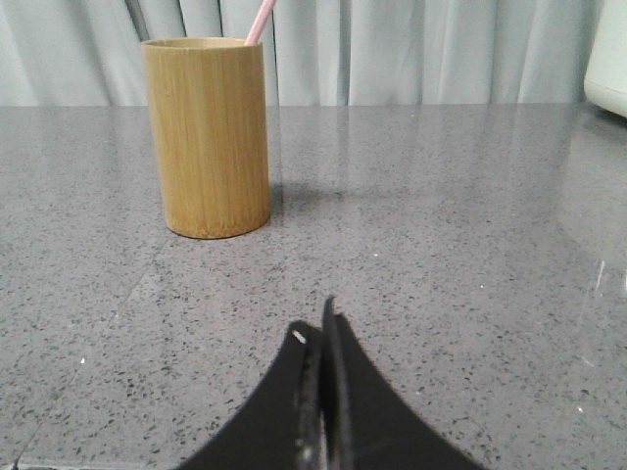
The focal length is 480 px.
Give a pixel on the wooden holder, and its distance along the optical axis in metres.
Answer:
(207,135), 0.314 metres

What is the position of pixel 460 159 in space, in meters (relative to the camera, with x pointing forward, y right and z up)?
(0.506, 0.158, 0.068)

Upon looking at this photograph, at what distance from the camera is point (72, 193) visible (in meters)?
0.436

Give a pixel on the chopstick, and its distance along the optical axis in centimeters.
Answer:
(260, 21), 31.2 centimeters

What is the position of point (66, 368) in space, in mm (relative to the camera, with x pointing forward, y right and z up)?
(232, -117, -69)

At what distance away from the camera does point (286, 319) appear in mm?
264

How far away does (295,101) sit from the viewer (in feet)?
2.468

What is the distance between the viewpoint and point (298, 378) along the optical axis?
8.6 centimetres

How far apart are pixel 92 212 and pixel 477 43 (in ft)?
1.876

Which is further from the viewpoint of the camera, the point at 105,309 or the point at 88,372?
the point at 105,309

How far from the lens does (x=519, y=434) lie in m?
0.193

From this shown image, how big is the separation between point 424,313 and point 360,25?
546mm

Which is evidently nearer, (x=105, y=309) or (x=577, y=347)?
(x=577, y=347)

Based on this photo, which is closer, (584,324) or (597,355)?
(597,355)

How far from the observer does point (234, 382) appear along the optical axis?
22.2cm

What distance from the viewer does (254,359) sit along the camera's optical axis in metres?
0.235

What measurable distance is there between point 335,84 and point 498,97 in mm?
248

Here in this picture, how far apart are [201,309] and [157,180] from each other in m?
0.227

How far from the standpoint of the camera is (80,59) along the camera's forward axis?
732mm
